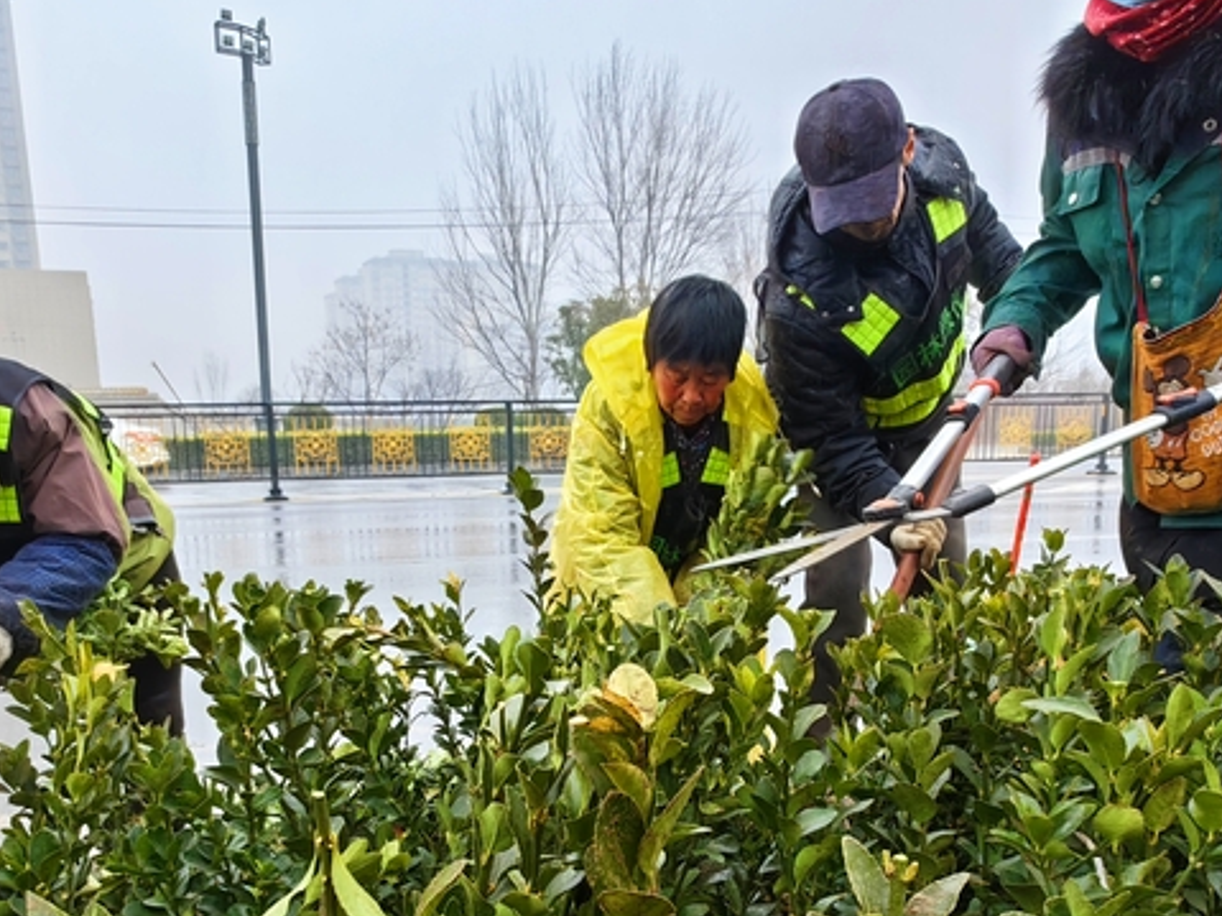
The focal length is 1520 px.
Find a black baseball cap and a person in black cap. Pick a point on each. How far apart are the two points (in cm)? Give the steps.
Black baseball cap: pixel (850, 151), depth ≈ 223.7 cm
Person in black cap: pixel (868, 320), depth ≈ 235.9 cm
Gap across the image ≈ 22.4 cm
Depth gap = 235.9 - 223.7 = 12.2 cm
Total distance = sqrt(gap across the image^2 + depth gap^2) = sqrt(22.4^2 + 12.2^2) = 25.5 cm
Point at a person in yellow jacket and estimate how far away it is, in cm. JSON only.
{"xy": [656, 447], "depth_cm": 225.7}
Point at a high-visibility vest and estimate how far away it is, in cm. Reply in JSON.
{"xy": [6, 498], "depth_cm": 218.3}
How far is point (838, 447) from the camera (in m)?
2.399
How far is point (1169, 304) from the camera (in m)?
1.980
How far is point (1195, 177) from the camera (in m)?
1.904
